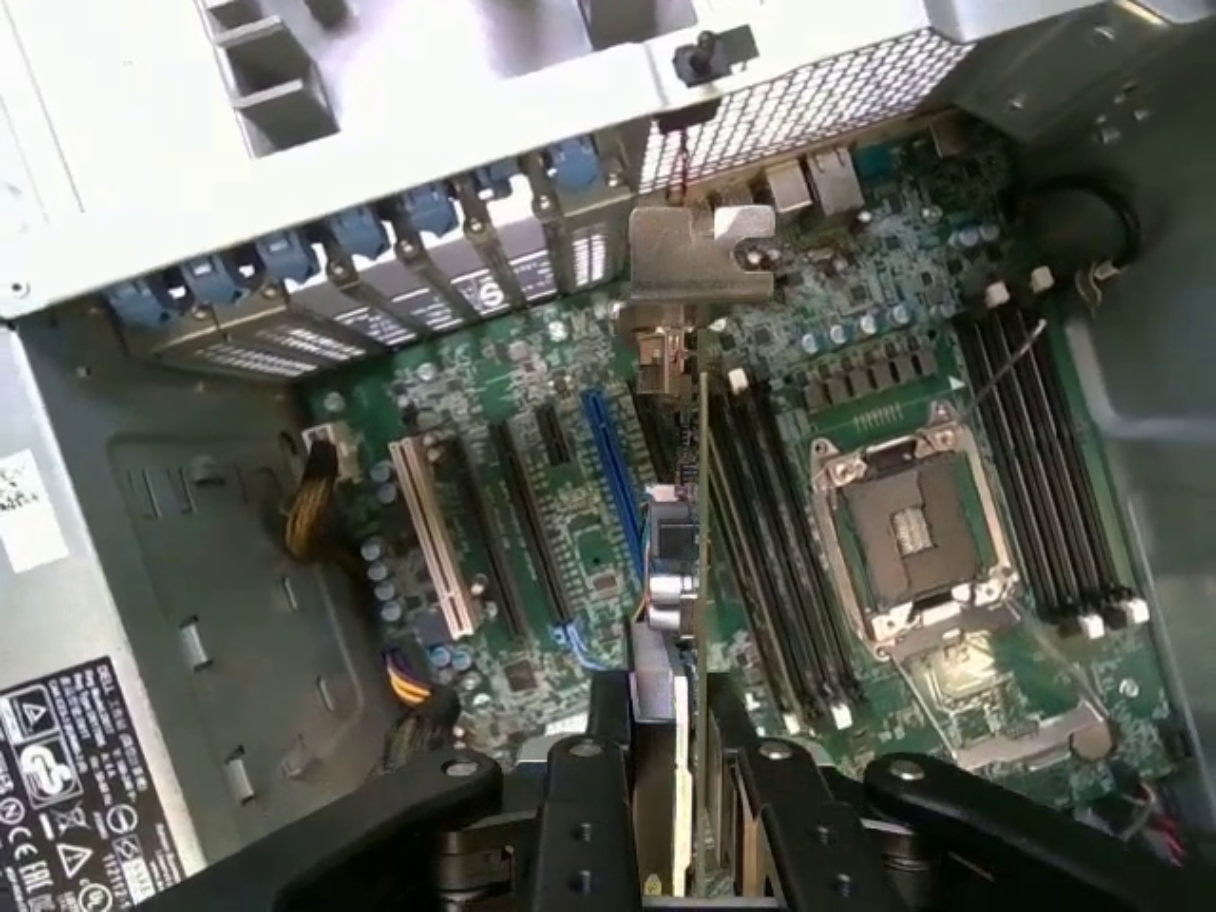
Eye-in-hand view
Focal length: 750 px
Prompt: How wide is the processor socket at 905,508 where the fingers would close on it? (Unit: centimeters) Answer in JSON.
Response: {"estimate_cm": 7.7}

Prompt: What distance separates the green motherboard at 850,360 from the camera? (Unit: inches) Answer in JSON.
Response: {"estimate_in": 12.6}

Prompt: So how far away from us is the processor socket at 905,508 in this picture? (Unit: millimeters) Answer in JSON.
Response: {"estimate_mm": 323}

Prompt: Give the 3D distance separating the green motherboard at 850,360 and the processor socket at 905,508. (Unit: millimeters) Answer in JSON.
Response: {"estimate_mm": 68}

